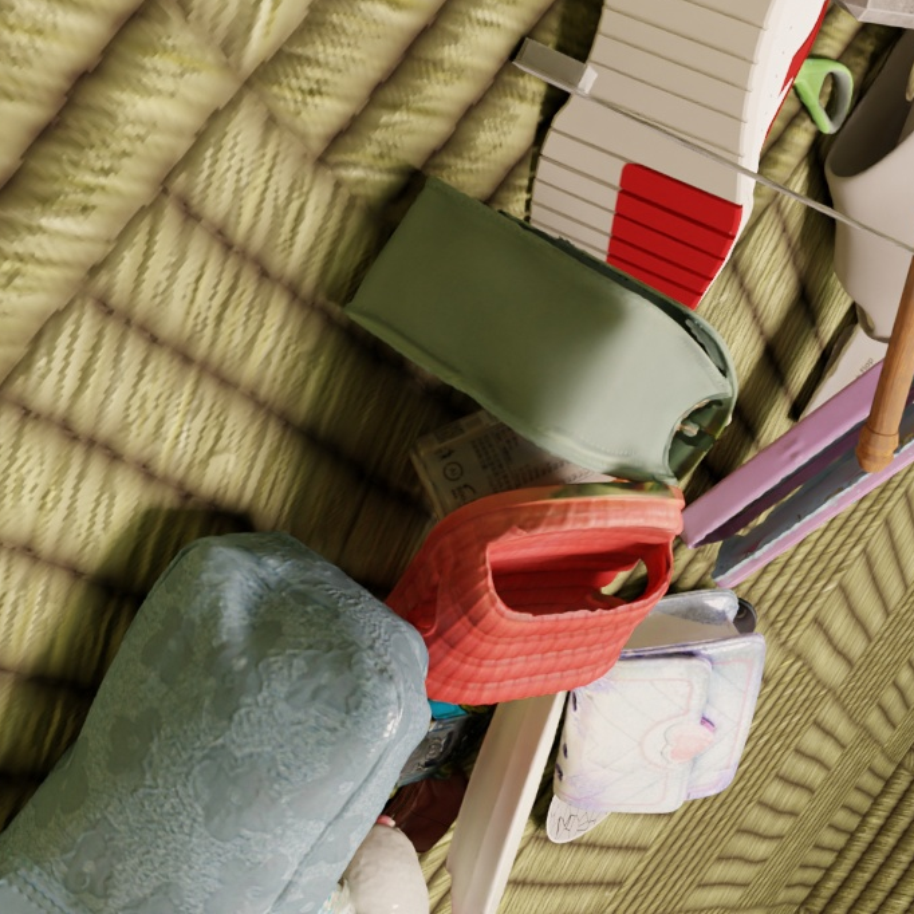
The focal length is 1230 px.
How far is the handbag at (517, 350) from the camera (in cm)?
46.4
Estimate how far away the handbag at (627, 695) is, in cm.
83.3
